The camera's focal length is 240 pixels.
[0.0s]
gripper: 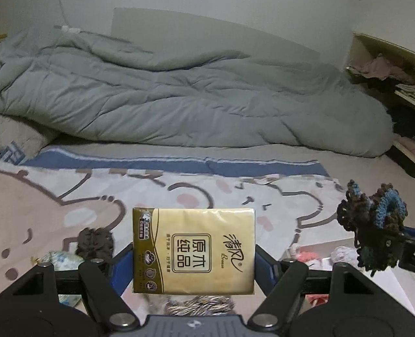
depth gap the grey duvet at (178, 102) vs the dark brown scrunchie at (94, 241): 16.3 inches
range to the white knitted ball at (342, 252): 15.9 inches
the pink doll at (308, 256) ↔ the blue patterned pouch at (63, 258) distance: 15.5 inches
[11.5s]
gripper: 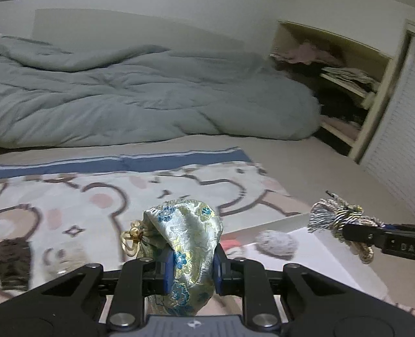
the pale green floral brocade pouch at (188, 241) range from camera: 4.9 inches
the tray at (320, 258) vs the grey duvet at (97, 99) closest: The tray
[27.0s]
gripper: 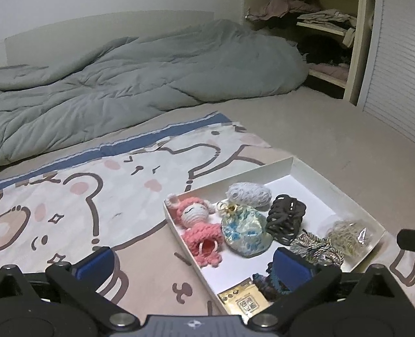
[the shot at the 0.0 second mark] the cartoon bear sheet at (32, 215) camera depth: 14.7 inches
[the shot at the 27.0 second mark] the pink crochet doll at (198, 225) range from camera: 14.7 inches
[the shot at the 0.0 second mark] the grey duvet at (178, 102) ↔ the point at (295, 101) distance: 20.1 inches
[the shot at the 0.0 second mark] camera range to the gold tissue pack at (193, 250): 5.0 inches
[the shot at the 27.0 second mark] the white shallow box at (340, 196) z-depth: 17.0 inches
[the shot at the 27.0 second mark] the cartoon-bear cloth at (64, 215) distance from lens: 16.5 inches
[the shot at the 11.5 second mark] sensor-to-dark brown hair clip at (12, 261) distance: 9.7 inches
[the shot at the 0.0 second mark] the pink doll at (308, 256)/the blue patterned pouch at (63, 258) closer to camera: The blue patterned pouch
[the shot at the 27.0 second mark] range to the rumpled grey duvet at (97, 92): 29.6 inches
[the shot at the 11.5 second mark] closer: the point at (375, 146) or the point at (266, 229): The point at (266, 229)
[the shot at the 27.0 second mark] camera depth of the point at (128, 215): 17.1 inches
